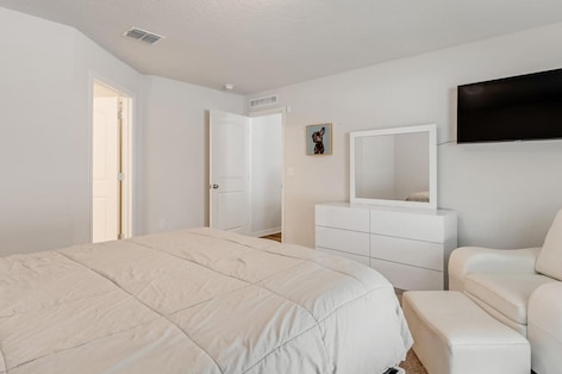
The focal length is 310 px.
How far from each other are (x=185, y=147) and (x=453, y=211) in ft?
11.4

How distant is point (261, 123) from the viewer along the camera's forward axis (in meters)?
5.73

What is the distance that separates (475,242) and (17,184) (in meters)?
3.99

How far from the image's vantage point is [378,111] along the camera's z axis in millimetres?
3546

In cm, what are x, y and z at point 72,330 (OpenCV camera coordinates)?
(-58, 39, 91)

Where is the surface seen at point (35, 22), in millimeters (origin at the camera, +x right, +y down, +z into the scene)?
(-1952, -1322, 2489)

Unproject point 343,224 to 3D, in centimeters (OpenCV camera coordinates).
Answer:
(71, 41, 344)

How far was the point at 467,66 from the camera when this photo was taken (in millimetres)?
2876

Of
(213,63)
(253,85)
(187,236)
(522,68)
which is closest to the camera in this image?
(187,236)

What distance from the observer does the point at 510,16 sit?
230cm

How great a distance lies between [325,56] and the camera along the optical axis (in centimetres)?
325

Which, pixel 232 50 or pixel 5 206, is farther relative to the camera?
pixel 232 50

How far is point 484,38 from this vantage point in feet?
8.99

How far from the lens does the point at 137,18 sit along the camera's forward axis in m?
2.45

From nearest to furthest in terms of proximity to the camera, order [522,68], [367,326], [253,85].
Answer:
[367,326], [522,68], [253,85]

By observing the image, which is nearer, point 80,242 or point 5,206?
point 5,206

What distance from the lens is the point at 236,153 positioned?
4838mm

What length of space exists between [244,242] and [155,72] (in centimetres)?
298

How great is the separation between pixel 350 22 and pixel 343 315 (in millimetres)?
2275

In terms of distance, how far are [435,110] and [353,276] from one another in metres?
2.51

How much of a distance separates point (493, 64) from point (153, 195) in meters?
4.09

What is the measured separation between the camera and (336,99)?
3.91m
